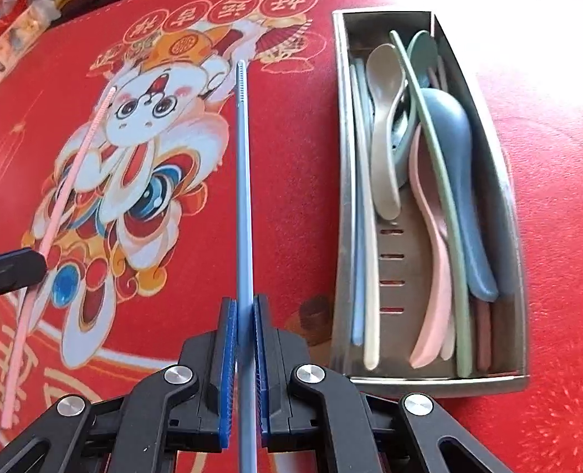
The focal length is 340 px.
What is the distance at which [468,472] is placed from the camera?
0.053 m

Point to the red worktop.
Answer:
(582,170)

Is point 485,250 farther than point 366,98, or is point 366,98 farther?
point 366,98

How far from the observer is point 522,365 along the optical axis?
12.3cm

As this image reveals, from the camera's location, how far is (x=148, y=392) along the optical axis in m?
0.069

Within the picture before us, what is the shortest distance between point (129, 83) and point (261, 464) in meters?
0.396

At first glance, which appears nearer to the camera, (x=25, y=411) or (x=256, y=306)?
(x=256, y=306)

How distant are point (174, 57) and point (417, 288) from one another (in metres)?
0.347

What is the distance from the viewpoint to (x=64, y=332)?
0.223m

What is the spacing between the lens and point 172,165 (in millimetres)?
267

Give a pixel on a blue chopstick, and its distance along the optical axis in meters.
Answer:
(245, 192), 0.146 meters

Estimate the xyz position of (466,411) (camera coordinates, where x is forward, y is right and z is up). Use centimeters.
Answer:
(15.5, 10.1, -9.6)

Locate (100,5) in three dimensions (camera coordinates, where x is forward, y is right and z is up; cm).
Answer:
(61.2, -45.7, 58.4)

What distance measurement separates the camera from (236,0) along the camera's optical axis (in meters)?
0.371

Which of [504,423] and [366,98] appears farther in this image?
[366,98]

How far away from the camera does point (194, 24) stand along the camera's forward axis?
36.4 cm

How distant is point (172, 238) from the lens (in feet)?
0.779

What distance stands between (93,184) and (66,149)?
0.301ft

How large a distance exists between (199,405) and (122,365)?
6.66 inches
